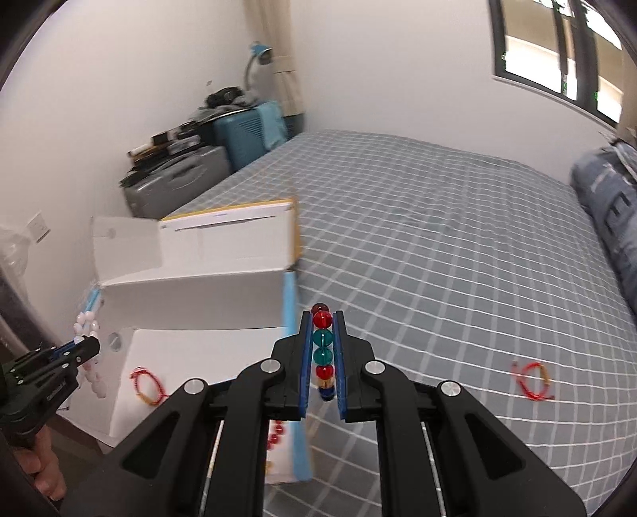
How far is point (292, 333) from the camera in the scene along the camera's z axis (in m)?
0.224

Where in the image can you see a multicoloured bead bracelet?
(322, 342)

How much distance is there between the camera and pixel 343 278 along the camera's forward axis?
447mm

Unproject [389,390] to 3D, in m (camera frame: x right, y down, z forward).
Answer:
(0.018, 0.037, 0.061)

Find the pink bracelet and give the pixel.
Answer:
[86,322]

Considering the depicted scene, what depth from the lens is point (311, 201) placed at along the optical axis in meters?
0.707

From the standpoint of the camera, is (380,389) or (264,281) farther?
(264,281)

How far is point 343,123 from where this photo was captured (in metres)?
1.131

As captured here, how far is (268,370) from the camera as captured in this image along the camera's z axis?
0.229ft

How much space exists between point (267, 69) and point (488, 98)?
1.119 meters

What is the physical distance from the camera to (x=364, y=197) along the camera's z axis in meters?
0.709

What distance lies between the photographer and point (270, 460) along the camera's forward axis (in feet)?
0.694

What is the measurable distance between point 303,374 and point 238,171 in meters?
1.024

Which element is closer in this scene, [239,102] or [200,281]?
[200,281]

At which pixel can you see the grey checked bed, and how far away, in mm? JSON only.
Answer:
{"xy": [438, 238], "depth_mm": 534}

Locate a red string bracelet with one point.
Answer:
[530, 379]

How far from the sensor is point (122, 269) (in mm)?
343

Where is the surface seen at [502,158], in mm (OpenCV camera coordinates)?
(792, -452, 817)

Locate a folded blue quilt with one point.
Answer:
(609, 199)

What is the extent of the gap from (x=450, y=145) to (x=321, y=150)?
0.589 meters

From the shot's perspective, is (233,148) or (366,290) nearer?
(366,290)

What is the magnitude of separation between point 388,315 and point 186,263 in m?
0.443
